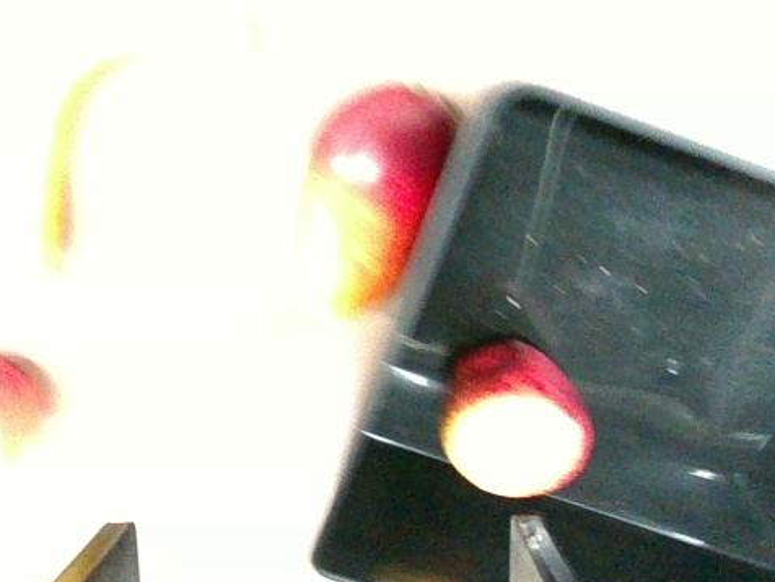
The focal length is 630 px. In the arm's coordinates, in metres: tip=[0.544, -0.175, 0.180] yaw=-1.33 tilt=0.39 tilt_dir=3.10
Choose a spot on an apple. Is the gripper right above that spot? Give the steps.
Apple: at (518, 419)
Spot straight below the gripper: (379, 292)
Offset right in the image ≈ 0.066 m
Offset up in the image ≈ -0.054 m
Image right, in the arm's axes = (cos(yaw), sin(yaw)) = (cos(-1.33), sin(-1.33)) = (0.238, -0.971)
Image up, in the arm's axes = (-sin(yaw), cos(yaw)) = (0.971, 0.238)
Move = offset right * image right + offset up * image up = 0.066 * (0.238, -0.971) + (-0.054) * (0.971, 0.238) = (-0.037, -0.077) m
New position = tip + move = (0.544, -0.175) + (-0.037, -0.077) = (0.507, -0.252) m
Length of the move = sqrt((-0.037)^2 + (-0.077)^2) = 0.085 m
Lined up (within 0.02 m)? 0.085 >= 0.02, so no
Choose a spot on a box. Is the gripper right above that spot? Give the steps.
Box: at (689, 318)
Spot straight below the gripper: (379, 292)
Offset right in the image ≈ 0.159 m
Offset up in the image ≈ -0.033 m
Image right, in the arm's axes = (cos(yaw), sin(yaw)) = (cos(-1.33), sin(-1.33)) = (0.238, -0.971)
Image up, in the arm's axes = (-sin(yaw), cos(yaw)) = (0.971, 0.238)
Move = offset right * image right + offset up * image up = 0.159 * (0.238, -0.971) + (-0.033) * (0.971, 0.238) = (0.006, -0.162) m
New position = tip + move = (0.544, -0.175) + (0.006, -0.162) = (0.550, -0.337) m
Length of the move = sqrt(0.006^2 + (-0.162)^2) = 0.162 m
Lined up (within 0.02 m)? 0.162 >= 0.02, so no
